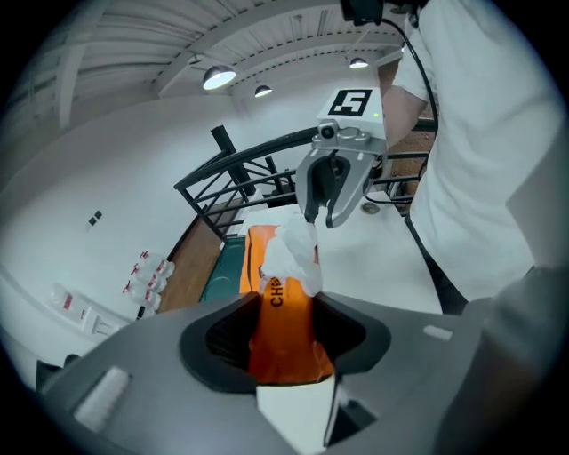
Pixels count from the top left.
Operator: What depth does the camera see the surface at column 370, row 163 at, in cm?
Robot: 13.0 cm.
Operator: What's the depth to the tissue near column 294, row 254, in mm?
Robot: 101 mm.
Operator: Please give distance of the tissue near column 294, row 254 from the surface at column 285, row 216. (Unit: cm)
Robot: 43.4 cm.
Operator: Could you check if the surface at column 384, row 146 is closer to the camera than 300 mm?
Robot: Yes.
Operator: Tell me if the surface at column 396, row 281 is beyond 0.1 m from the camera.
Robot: Yes.
